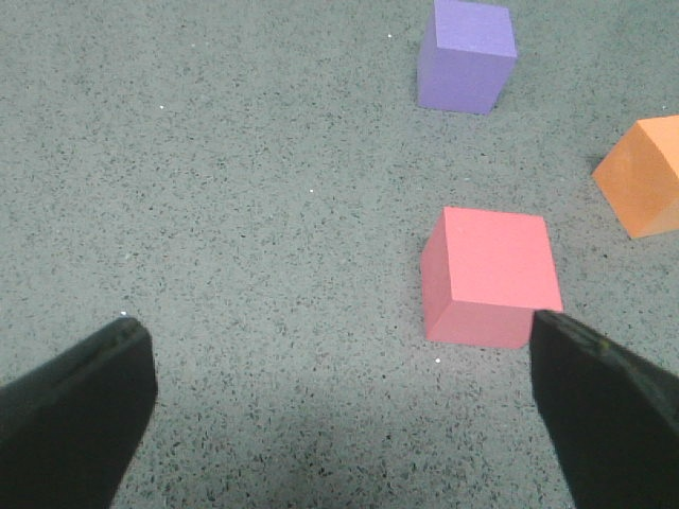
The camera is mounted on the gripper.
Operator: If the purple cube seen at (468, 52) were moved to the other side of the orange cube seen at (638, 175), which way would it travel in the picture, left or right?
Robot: right
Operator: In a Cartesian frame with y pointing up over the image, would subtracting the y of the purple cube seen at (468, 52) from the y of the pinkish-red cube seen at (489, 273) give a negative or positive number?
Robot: negative
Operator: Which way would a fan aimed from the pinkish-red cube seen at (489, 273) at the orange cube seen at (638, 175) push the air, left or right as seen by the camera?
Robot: right
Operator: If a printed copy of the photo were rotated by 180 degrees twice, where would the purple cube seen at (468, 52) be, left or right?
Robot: right
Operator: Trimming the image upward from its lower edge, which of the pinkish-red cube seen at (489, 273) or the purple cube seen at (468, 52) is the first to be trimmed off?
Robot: the pinkish-red cube
